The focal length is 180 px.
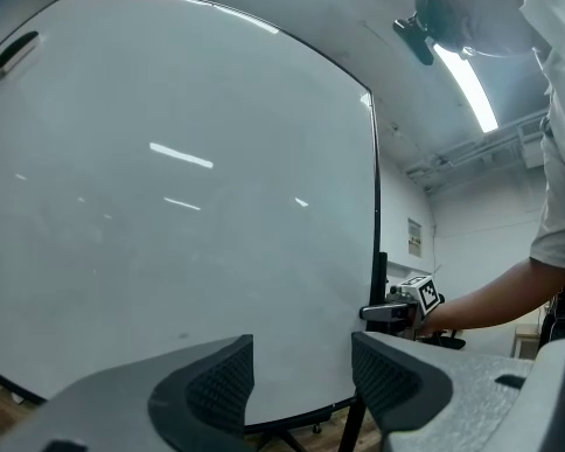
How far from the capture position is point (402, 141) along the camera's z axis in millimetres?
2111

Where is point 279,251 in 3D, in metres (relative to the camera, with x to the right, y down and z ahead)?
(-0.004, 0.033, 0.223)

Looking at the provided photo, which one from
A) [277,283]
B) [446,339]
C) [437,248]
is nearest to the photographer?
[277,283]

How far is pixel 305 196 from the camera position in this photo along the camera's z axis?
0.838 ft

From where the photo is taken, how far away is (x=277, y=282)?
0.701 ft

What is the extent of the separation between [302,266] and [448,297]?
11.202ft

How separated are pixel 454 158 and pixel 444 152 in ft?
0.988

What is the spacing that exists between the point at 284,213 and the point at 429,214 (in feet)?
12.068

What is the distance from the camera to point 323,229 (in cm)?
26.2

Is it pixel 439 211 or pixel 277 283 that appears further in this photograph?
pixel 439 211

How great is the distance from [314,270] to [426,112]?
2.939 meters

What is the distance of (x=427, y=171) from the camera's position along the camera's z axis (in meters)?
2.379

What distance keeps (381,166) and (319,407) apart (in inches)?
111.68

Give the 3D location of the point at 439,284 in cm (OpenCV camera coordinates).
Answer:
(270.3, 93.3, 224.0)

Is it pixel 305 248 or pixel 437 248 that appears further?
pixel 437 248

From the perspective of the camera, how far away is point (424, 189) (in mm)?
2802

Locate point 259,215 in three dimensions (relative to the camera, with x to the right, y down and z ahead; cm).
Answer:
(-2.8, -1.3, 21.8)

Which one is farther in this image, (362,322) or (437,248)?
(437,248)

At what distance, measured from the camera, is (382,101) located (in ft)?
6.234

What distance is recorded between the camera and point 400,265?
211.9cm

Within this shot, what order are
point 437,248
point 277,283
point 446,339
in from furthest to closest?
1. point 437,248
2. point 446,339
3. point 277,283

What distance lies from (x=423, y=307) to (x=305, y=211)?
30.3cm

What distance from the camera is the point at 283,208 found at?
0.774 ft
